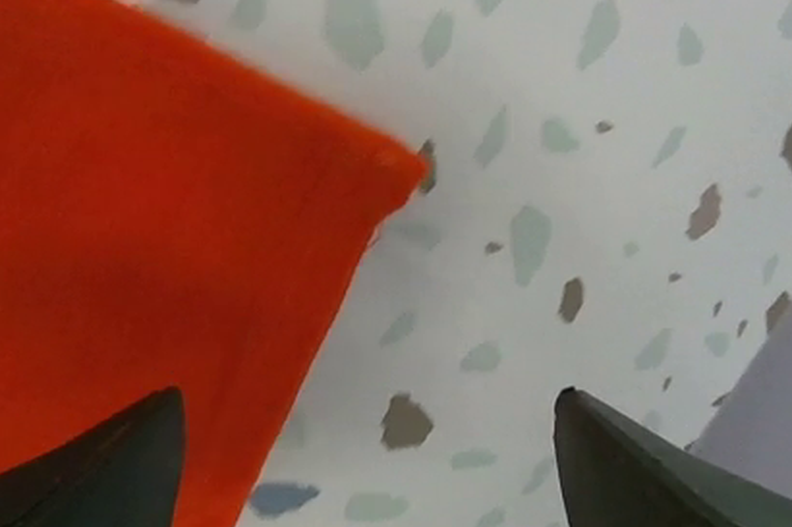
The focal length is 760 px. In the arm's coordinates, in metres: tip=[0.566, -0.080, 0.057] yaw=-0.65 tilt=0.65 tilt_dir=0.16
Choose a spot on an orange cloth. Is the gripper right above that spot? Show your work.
Orange cloth: at (31, 211)
Going straight down, the gripper lands at: (297, 329)
Gap right in the picture ≈ -0.052 m
Gap up in the picture ≈ 0.037 m
Picture right, in the arm's axes = (cos(yaw), sin(yaw)) = (cos(-0.65), sin(-0.65)) = (0.796, -0.605)
Picture up, in the arm's axes = (-sin(yaw), cos(yaw)) = (0.605, 0.796)
Move = gap right · picture right + gap up · picture up = -0.052 · (0.796, -0.605) + 0.037 · (0.605, 0.796) = (-0.019, 0.061) m
Goal = tip + move = (0.566, -0.080) + (-0.019, 0.061) = (0.547, -0.019) m
Length of the move = √((-0.019)² + 0.061²) = 0.064 m
Lined up (within 0.02 m)? 0.064 ≥ 0.02, so no
